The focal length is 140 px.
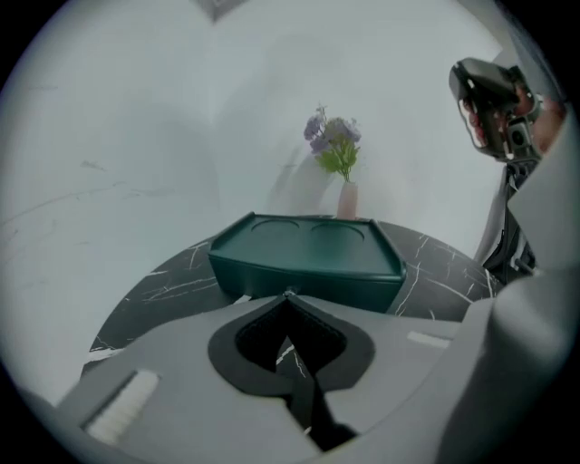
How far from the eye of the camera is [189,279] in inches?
8.77

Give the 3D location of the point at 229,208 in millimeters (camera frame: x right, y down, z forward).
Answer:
(-236, -86, 517)

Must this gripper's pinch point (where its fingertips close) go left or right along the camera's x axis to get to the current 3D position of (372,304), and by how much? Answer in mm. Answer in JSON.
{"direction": "right", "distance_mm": 93}

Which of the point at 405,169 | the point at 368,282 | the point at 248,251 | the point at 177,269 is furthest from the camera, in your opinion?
the point at 405,169

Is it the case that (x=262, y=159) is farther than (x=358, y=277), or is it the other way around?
(x=262, y=159)

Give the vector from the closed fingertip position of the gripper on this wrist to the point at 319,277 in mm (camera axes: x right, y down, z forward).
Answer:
(25, -3, 30)

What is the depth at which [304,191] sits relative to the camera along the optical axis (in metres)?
0.47

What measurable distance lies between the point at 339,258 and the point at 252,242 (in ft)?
0.41

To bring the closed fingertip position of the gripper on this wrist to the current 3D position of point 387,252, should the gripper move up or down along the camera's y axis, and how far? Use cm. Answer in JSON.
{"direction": "up", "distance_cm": 2.5}

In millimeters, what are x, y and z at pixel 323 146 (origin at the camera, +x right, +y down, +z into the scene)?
(88, -217, 315)

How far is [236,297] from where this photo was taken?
0.19 meters

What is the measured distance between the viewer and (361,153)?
38.5 centimetres

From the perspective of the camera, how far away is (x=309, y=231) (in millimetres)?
224

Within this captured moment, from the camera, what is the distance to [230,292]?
0.20 metres

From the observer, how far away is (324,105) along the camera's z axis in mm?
330

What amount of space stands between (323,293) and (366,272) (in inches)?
2.10

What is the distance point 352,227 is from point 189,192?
1.434ft

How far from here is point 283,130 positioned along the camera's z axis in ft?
1.25

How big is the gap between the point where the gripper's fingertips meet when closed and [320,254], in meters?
0.07

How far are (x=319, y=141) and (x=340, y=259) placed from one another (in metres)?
0.30

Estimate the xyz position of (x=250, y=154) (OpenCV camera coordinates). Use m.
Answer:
(-0.131, -0.261, 0.425)

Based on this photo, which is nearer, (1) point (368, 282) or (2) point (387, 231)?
(1) point (368, 282)

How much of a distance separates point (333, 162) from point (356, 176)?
0.14 metres

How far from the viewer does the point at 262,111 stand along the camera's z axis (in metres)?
0.36

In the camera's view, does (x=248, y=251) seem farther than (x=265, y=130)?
No

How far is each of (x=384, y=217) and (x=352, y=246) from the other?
15.68 inches

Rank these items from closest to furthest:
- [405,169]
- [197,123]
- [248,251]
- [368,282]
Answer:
[368,282], [248,251], [197,123], [405,169]
